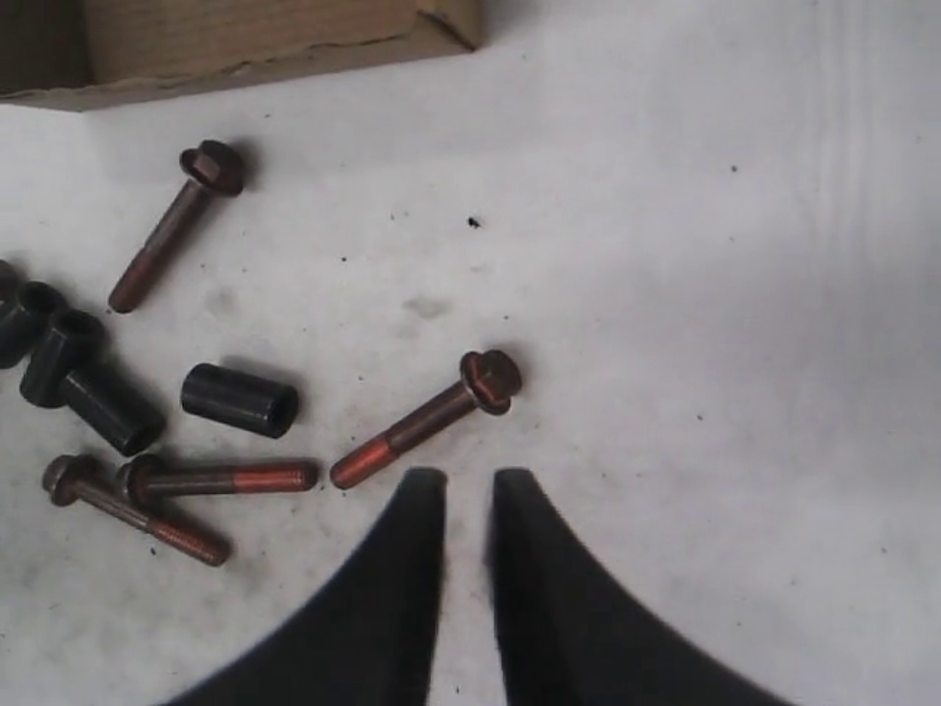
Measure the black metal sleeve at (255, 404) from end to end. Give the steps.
True size ≈ 3.9 cm
Endpoints: (184, 384), (296, 416)
Size in pixels = sqrt((296 - 184)^2 + (416 - 384)^2) = 116 px
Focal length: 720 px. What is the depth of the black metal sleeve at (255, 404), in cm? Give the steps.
Distance = focal length * true size / size in pixels = 720 * 3.9 / 116 = 24.2 cm
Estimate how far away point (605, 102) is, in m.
0.198
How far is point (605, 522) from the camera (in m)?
0.216
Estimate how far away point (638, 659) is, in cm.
6.7
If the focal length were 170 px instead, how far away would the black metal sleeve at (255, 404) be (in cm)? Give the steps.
Distance = focal length * true size / size in pixels = 170 * 3.9 / 116 = 5.7 cm
